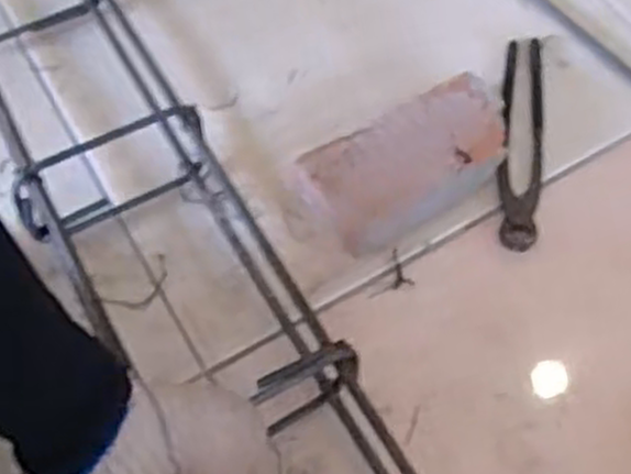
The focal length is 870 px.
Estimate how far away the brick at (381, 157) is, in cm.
70.3
